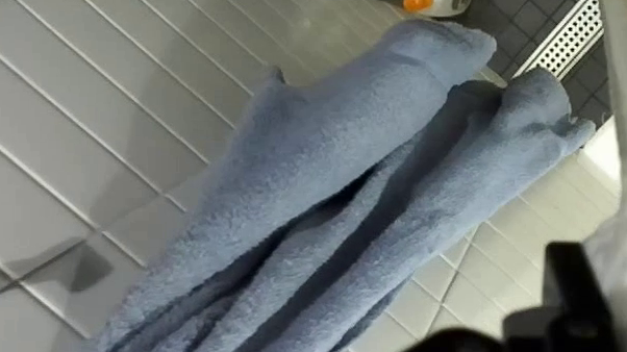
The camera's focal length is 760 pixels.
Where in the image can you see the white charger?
not in this picture
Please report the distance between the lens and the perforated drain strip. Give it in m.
1.40
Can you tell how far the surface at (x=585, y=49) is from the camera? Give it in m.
1.39
